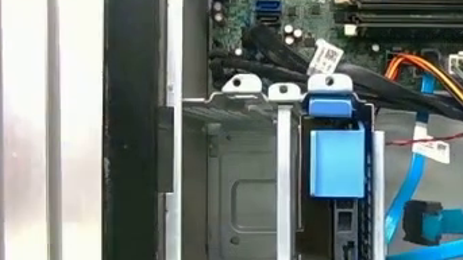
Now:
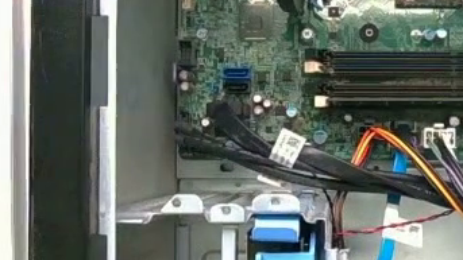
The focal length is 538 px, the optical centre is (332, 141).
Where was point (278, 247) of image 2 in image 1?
[332, 124]
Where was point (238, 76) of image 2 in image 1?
[269, 8]
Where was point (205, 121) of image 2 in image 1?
[238, 51]
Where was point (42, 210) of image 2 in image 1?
[116, 80]
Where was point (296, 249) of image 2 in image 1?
[347, 128]
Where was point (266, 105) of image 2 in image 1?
[297, 35]
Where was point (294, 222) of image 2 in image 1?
[347, 102]
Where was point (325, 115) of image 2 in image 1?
[353, 47]
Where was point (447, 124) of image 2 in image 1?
out of view
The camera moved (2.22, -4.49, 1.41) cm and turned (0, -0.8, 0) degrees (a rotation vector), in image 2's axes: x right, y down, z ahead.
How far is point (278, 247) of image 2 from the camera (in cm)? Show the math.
In image 1: (332, 124)
Lens distortion: small
With the camera's turn undone = (332, 124) rotated by (0, 0.8, 0) degrees = (340, 124)
Shift in y = 124 - 247 = -123 px
Pixels from centre = 124 - 141 = -17 px
Depth = (focal length · move down - pixels from centre · move ahead) / shift = (538 · (-4.49) - (-17) · 1.41) / (-123) = (-2415.62 - (-23.97)) / (-123) = -2391.65 / (-123) = 19.4 cm
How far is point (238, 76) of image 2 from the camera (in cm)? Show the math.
In image 1: (269, 8)
Lens distortion: small
With the camera's turn undone = (269, 8) rotated by (0, 0.8, 0) degrees = (277, 8)
Shift in y = 8 - 76 = -68 px
Pixels from centre = 8 - 141 = -133 px
Depth = (focal length · move down - pixels from centre · move ahead) / shift = (538 · (-4.49) - (-133) · 1.41) / (-68) = (-2415.62 - (-187.53)) / (-68) = -2228.09 / (-68) = 32.8 cm
